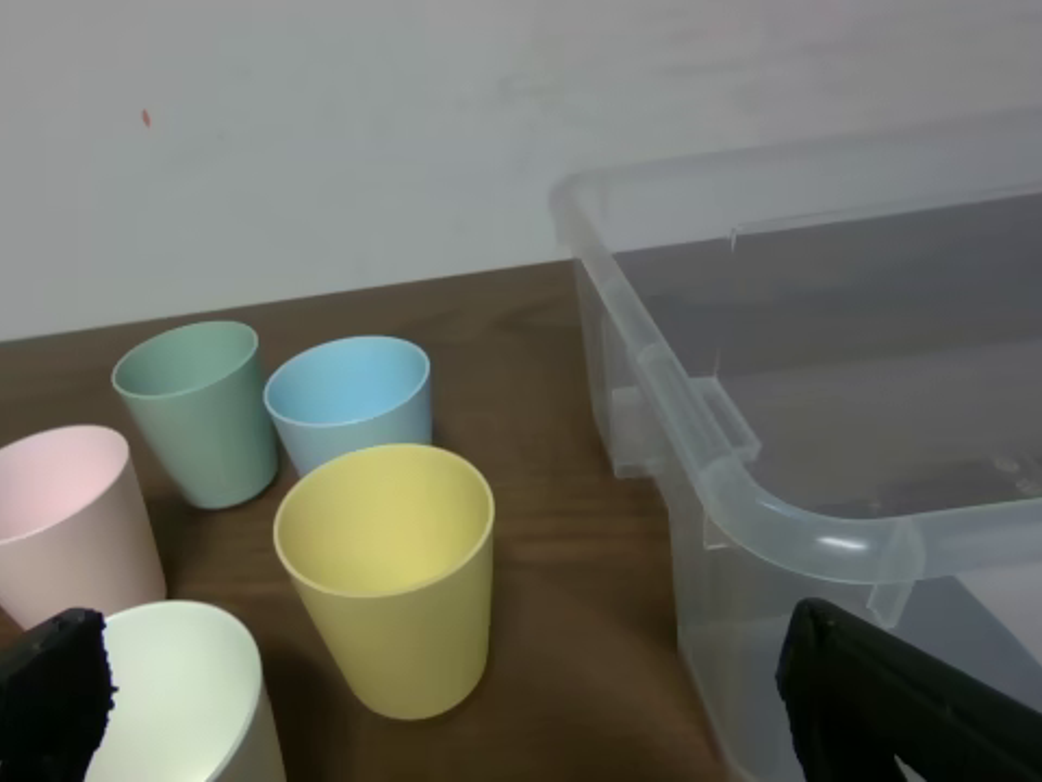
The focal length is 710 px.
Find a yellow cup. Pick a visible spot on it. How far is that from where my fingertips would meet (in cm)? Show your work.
Where the fingertips would meet: pixel (423, 642), depth ≈ 9.5 cm
Yellow cup: pixel (385, 520), depth ≈ 28.5 cm
Forward = object depth − fingertip depth = 28.5 − 9.5 = 19.0 cm
Right of the fingertips ≈ -1.7 cm
Down from the fingertips ≈ 1.8 cm
Straight-line distance = √(forward² + right² + down²) = √(19.0² + (-1.7)² + 1.8²) = 19.2 cm
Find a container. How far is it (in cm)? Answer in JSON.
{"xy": [852, 289], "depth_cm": 39.4}
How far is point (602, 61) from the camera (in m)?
0.510
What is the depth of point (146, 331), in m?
0.603
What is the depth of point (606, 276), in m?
0.266
